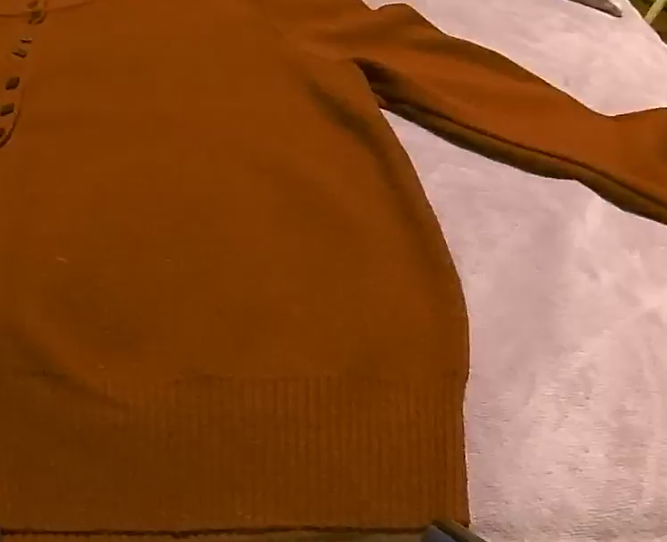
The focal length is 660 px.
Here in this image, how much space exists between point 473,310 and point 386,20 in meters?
0.281

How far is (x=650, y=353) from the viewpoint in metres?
0.337

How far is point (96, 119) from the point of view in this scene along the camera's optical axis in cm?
39.0

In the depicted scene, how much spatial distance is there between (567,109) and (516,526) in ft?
1.105

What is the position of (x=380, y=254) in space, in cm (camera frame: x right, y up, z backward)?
(2.4, 0.8, -34.1)

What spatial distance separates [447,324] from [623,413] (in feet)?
0.336

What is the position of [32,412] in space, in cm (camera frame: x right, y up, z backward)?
(-12.5, -5.8, -25.5)

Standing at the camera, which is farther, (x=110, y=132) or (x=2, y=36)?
(x=2, y=36)

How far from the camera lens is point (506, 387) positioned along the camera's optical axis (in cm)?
30.4

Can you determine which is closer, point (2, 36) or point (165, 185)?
point (165, 185)

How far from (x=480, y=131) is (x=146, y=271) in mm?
241

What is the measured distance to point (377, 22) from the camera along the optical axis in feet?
1.663

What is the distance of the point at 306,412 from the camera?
0.911ft

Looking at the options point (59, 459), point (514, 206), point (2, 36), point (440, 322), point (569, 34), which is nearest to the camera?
point (59, 459)

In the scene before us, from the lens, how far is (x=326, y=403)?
0.282 metres

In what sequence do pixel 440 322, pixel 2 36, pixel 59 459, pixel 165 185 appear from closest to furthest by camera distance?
pixel 59 459
pixel 440 322
pixel 165 185
pixel 2 36

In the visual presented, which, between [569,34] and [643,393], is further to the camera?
[569,34]

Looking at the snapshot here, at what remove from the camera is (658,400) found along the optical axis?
318 mm

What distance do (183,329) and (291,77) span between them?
0.726 ft

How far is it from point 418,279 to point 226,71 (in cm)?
21.0

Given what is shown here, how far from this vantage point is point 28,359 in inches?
10.48

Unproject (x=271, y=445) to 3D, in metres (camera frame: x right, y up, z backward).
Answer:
(-0.024, -0.071, -0.267)

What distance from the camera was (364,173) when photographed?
0.382 metres
